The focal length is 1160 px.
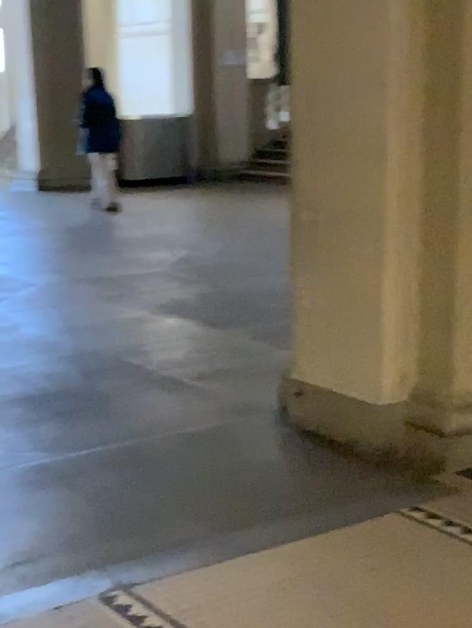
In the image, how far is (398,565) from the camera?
3408 millimetres

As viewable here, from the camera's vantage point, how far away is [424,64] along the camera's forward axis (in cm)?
420

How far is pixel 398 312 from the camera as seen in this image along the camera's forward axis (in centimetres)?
439

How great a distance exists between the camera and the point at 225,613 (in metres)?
3.09

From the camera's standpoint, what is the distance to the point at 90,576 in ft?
11.1

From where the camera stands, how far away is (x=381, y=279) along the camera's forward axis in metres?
4.39

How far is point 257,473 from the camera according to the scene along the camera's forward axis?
427 centimetres

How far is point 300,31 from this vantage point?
4457 mm
